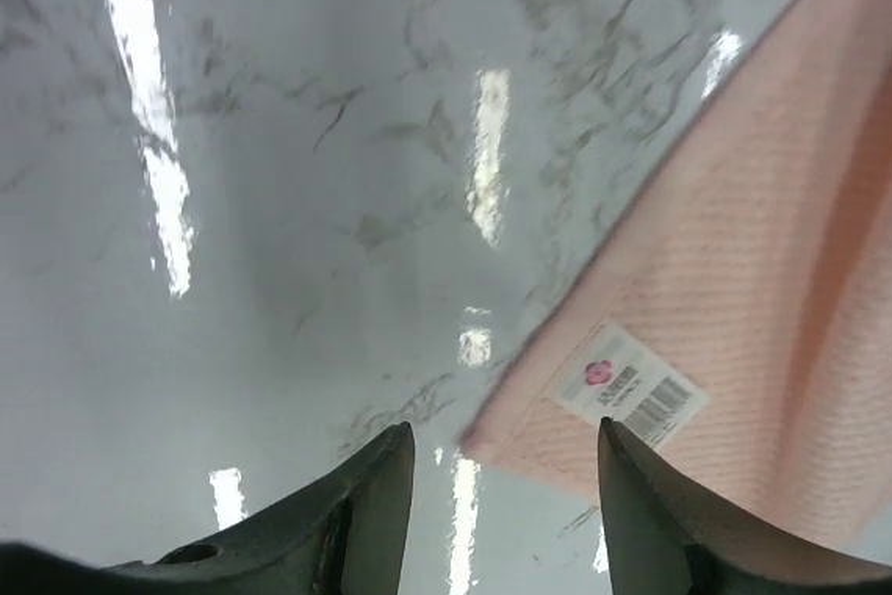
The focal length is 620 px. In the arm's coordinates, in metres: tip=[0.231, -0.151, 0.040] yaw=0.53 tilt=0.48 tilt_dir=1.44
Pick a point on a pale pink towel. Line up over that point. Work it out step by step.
Pale pink towel: pixel (805, 259)
Where the gripper would land: (468, 373)
Error right in the picture ≈ 0.110 m
Error up in the picture ≈ 0.024 m
Picture right, in the arm's axes = (cos(yaw), sin(yaw)) = (cos(0.53), sin(0.53)) = (0.863, 0.506)
Picture up, in the arm's axes = (-sin(yaw), cos(yaw)) = (-0.506, 0.863)
Move = error right × picture right + error up × picture up = 0.110 × (0.863, 0.506) + 0.024 × (-0.506, 0.863) = (0.083, 0.076) m
Target = tip + move = (0.231, -0.151) + (0.083, 0.076) = (0.314, -0.075) m
Length of the move = √(0.083² + 0.076²) = 0.113 m
Lined up before moving (within 0.02 m)? 0.113 ≥ 0.02, so no
